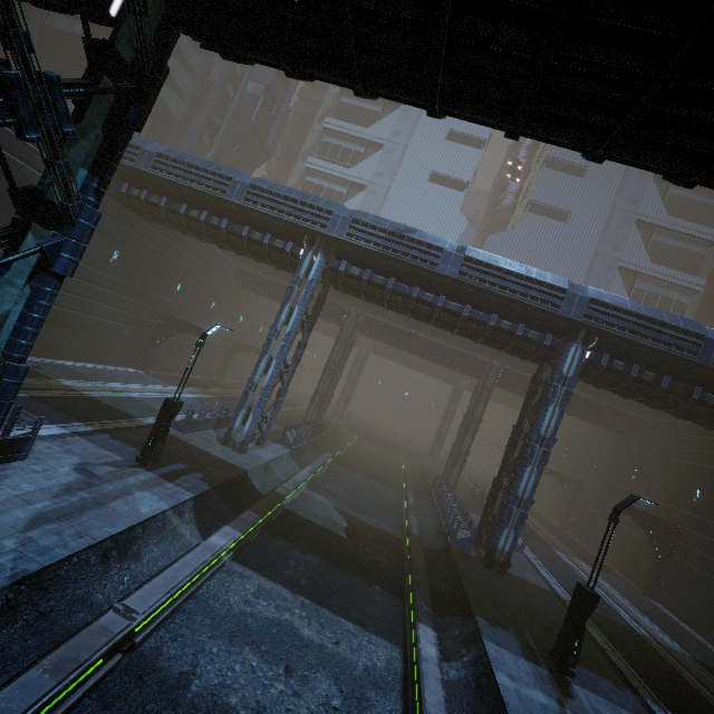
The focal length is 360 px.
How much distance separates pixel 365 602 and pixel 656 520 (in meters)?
21.8

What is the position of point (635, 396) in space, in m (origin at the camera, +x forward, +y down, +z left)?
(17.69, 1.96, -13.79)

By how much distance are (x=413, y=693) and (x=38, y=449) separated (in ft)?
41.4

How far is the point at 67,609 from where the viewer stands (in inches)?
281

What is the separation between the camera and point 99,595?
782cm

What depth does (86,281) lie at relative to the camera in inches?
850

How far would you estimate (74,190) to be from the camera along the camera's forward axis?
6070 mm

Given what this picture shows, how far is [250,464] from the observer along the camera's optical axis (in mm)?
17203

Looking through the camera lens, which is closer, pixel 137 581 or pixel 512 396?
pixel 137 581

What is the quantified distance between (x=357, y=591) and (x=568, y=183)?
49.2m

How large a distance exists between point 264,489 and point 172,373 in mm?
20165

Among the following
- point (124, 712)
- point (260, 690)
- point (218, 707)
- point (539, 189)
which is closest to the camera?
point (124, 712)

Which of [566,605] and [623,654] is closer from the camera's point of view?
[623,654]

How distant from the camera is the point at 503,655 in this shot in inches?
401

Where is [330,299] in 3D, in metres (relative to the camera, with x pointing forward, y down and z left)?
(33.97, -5.47, 2.49)

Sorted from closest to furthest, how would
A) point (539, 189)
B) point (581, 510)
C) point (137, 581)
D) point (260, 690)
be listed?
point (260, 690) → point (137, 581) → point (581, 510) → point (539, 189)

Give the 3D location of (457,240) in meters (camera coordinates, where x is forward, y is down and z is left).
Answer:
(43.78, -14.30, -12.38)

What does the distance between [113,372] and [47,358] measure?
3709 mm

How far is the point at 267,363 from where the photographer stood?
19609 mm

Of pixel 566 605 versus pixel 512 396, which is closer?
pixel 566 605

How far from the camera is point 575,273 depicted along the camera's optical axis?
1638 inches

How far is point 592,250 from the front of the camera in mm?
41656

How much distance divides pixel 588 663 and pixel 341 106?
2287 inches
